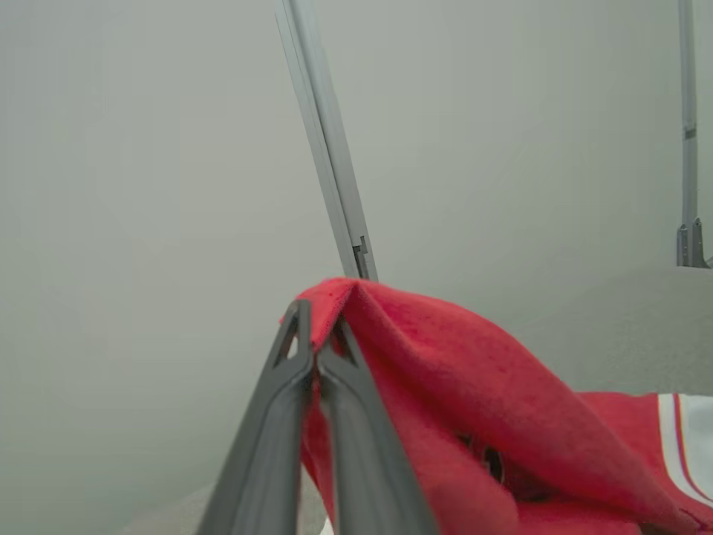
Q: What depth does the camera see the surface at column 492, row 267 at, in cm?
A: Roughly 84.3 cm.
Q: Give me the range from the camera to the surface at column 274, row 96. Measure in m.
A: Roughly 0.593 m.
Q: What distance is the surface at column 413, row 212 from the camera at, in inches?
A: Roughly 29.3 in.
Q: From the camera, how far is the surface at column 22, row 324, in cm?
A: Roughly 46.1 cm.
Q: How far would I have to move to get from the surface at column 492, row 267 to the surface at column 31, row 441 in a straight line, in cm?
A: Roughly 90.7 cm.
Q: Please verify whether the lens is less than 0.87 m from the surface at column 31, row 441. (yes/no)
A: Yes.
